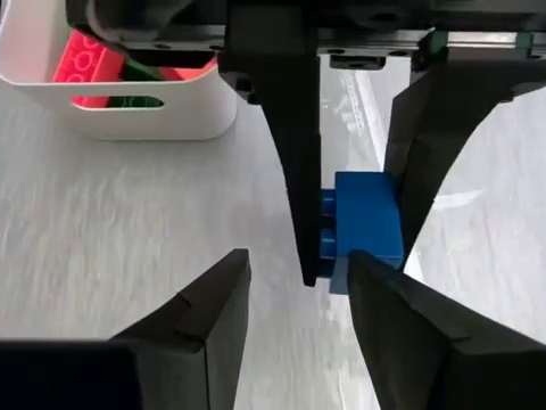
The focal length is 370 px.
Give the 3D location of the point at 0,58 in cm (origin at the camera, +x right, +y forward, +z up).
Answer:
(-16.0, 21.2, 8.6)

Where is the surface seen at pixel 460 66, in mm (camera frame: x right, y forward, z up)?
(49, 97, 36)

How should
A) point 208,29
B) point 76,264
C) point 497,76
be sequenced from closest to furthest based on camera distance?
point 497,76
point 208,29
point 76,264

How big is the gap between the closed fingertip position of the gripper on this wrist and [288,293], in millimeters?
139

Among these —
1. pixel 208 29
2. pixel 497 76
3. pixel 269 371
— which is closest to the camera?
pixel 497 76

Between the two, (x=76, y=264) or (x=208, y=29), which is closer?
(x=208, y=29)

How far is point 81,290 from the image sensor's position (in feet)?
0.82

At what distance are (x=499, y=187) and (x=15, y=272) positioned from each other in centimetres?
34.4

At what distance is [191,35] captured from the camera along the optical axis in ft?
0.40

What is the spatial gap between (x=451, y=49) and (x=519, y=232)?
0.20 m

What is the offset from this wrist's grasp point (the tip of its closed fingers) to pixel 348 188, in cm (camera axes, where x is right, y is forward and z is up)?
(1.7, 1.3, 2.4)

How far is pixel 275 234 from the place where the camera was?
255mm

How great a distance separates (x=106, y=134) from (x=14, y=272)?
117mm

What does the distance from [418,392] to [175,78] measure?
8.61 inches

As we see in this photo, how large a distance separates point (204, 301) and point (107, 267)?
0.21m

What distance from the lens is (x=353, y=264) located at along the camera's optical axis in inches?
4.24

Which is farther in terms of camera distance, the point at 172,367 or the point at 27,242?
the point at 27,242

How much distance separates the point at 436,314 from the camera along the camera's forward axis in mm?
68

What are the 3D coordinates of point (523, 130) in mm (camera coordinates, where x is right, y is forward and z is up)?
(181, 269, 54)

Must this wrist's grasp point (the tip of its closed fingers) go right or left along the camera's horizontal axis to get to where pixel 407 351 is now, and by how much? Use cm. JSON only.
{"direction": "right", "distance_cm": 2.0}

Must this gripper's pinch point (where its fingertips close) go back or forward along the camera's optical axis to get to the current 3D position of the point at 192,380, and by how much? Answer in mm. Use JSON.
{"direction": "back", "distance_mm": 58}

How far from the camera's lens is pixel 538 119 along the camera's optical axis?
0.27 m

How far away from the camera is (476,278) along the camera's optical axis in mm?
240

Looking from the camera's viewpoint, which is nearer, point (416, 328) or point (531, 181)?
point (416, 328)

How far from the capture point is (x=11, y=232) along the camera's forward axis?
0.26 m

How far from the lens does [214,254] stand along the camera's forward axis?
25.3 centimetres

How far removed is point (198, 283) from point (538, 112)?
297mm
